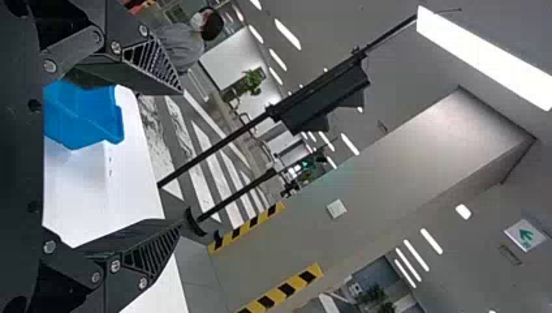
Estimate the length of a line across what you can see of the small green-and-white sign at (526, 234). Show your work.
Actual size ≈ 22.3 cm
Opposite edges: (517, 244), (533, 227)
Size in the image = sqrt((533 - 517)^2 + (244 - 227)^2) = 23 px
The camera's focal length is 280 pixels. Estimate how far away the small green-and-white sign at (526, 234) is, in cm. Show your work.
Depth = focal length * actual size / size in the image = 280 * 22.3 / 23 = 271.5 cm
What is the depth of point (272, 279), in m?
2.228
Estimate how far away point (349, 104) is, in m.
2.165
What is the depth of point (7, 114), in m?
0.086
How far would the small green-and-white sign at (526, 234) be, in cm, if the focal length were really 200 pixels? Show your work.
Depth = focal length * actual size / size in the image = 200 * 22.3 / 23 = 193.9 cm
